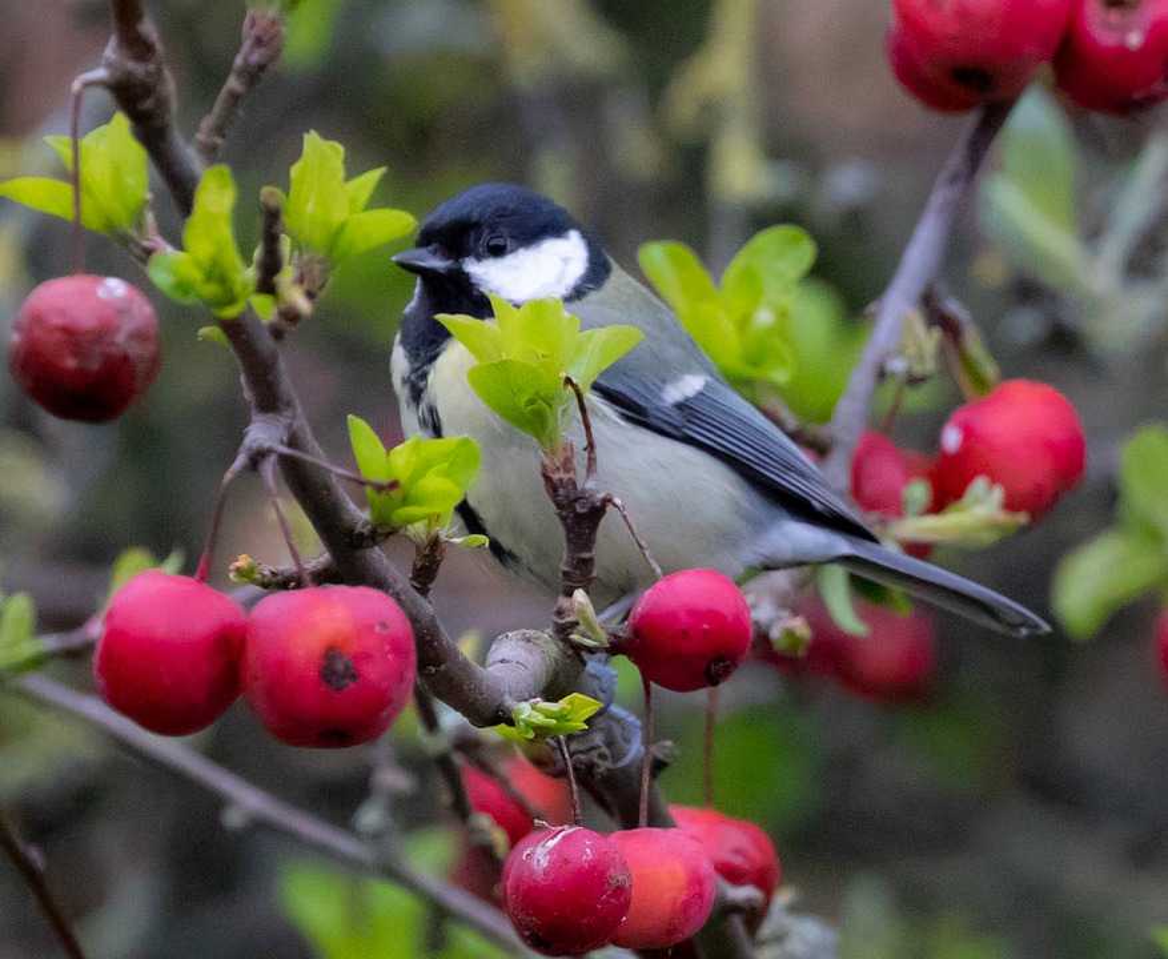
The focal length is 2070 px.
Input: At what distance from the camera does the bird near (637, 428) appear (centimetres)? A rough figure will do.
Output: Roughly 40 cm
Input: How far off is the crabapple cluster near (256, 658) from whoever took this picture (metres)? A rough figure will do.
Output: Roughly 0.26 m
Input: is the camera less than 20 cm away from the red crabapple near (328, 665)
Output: No
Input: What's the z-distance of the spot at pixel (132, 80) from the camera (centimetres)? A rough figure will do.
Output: Roughly 26 cm
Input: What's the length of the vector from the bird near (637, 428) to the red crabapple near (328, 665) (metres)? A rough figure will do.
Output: Roughly 0.15 m
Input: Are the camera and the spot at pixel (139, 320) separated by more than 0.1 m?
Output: Yes
